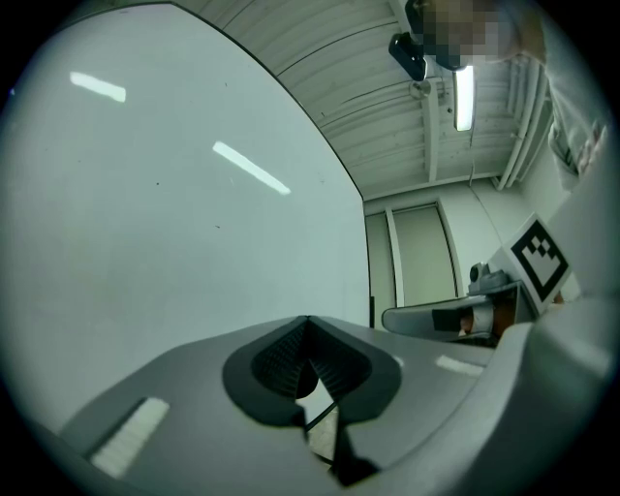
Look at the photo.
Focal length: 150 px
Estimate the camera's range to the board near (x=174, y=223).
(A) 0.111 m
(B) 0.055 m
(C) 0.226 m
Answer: (A)
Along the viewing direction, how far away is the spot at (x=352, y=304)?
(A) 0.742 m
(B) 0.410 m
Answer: (B)
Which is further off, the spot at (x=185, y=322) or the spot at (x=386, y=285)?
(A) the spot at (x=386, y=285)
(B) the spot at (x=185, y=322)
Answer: (A)
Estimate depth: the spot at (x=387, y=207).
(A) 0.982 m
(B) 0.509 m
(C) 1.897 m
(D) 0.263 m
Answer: (C)
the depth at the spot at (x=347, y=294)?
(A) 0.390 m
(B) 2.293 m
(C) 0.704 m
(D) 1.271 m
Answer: (A)
